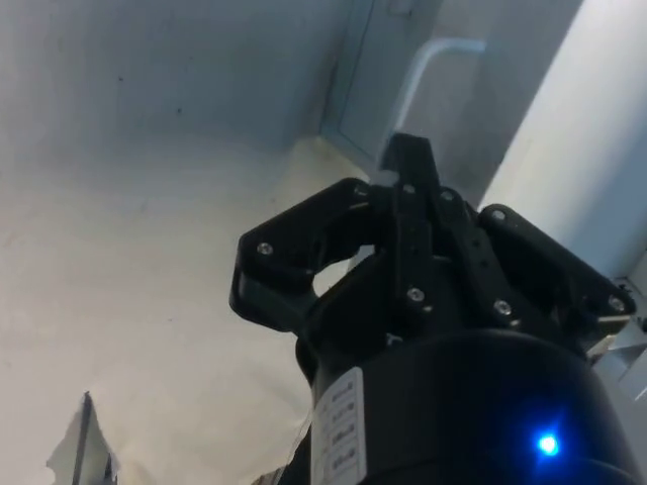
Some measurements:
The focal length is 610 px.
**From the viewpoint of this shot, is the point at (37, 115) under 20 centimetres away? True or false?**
false

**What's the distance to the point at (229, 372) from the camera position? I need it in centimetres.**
~76.7 centimetres

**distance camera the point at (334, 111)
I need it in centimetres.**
~56.1 centimetres

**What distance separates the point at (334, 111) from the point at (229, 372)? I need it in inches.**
~14.5 inches

